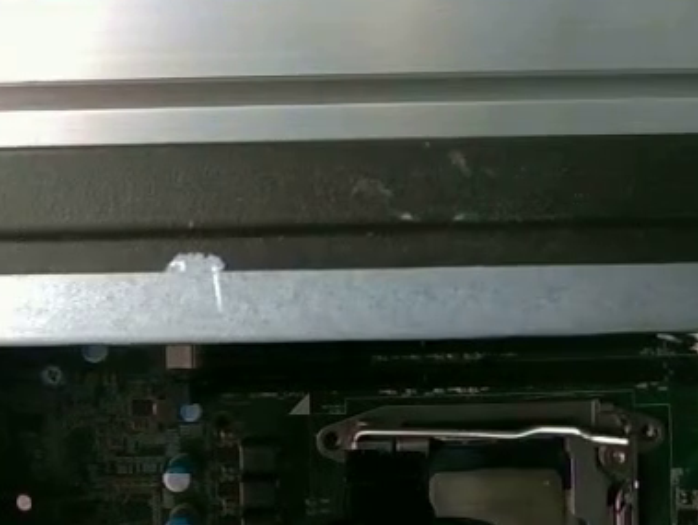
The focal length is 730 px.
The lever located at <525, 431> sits 218 mm from the camera.
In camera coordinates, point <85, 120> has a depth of 237 mm.
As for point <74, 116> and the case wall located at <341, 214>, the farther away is point <74, 116>.
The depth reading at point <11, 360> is 217 mm.
